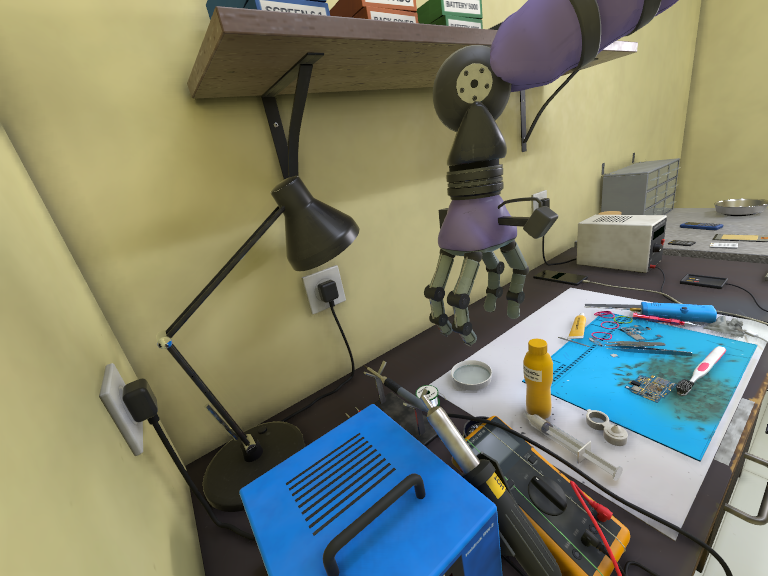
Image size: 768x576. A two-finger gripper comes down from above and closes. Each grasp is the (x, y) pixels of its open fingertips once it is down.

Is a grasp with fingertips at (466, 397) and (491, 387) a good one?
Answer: No

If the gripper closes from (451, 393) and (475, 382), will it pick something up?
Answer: Yes

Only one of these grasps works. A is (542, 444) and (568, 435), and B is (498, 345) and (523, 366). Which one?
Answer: A

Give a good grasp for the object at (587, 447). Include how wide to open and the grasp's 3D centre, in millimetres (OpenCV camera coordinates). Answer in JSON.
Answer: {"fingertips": [[519, 350], [555, 374]], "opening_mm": 76, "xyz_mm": [242, 117, 521]}

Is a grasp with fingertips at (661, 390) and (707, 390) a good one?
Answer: Yes

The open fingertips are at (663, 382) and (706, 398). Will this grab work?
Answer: Yes

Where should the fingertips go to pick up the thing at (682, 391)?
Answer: [[669, 385], [698, 397]]

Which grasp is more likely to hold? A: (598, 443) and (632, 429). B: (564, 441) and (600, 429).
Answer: A

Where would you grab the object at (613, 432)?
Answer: [[581, 413], [631, 444]]

